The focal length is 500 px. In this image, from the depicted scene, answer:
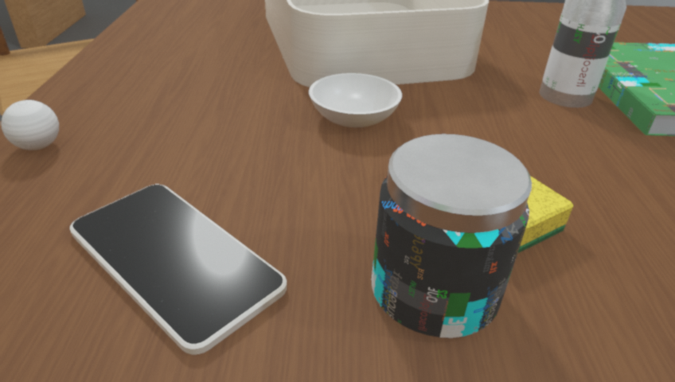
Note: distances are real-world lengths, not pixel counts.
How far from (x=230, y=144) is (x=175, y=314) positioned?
20.5 centimetres

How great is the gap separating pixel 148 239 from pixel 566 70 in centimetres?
44.0

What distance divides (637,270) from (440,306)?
166 millimetres

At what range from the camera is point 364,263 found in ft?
1.128

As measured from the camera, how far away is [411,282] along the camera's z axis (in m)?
0.273

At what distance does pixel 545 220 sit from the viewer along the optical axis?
0.350 metres

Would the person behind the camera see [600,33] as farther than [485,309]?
Yes

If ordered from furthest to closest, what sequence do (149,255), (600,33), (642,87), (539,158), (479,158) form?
1. (642,87)
2. (600,33)
3. (539,158)
4. (149,255)
5. (479,158)

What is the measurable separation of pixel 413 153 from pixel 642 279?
0.628ft

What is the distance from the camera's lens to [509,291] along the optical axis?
1.071ft

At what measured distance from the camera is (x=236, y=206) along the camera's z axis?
39.0 cm

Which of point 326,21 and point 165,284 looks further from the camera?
point 326,21

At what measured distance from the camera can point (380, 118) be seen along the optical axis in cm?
47.4

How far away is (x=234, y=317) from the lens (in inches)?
11.55

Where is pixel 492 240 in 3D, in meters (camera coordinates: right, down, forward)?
(0.077, 0.025, 0.249)

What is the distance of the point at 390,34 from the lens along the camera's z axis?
1.775 ft

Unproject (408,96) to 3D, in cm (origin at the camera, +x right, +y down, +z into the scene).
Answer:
(7.8, -10.4, 55.4)

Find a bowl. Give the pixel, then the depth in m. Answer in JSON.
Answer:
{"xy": [355, 99], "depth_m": 0.530}

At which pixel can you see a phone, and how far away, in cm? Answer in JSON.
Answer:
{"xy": [179, 266], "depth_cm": 32.5}
